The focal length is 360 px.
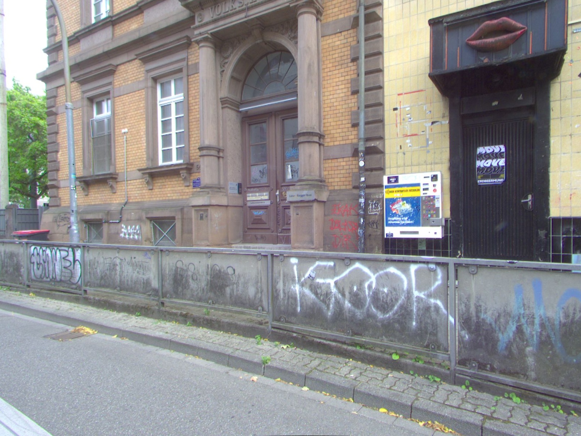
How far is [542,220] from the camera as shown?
522cm

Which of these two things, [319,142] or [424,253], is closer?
[424,253]

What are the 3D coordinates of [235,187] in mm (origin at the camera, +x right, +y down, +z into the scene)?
(-1305, -690, 8591)

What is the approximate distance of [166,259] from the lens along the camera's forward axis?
536 cm

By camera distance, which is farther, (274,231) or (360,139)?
(274,231)

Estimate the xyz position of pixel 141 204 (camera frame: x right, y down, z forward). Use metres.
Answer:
(-4.05, -0.36, 9.95)

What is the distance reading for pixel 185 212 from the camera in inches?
351

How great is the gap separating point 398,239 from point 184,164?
5482mm

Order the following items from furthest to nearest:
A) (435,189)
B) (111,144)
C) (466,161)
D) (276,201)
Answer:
(111,144) > (276,201) > (466,161) > (435,189)

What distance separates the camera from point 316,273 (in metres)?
3.86

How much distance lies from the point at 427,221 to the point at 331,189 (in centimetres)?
208

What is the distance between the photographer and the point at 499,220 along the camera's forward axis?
5643 millimetres

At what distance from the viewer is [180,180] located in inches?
365

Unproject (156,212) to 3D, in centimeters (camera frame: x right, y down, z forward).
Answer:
(-345, -14, 936)

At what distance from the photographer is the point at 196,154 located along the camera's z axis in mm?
8945

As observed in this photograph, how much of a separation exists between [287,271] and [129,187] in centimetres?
784

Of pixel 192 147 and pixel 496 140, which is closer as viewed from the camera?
pixel 496 140

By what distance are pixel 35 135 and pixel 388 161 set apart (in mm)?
30030

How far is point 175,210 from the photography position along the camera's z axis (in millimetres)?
8966

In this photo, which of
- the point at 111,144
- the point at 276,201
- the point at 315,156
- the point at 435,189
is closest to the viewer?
the point at 435,189

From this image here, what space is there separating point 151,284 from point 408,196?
427 centimetres

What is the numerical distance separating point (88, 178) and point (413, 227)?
9767 mm

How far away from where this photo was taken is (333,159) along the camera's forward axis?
23.1ft
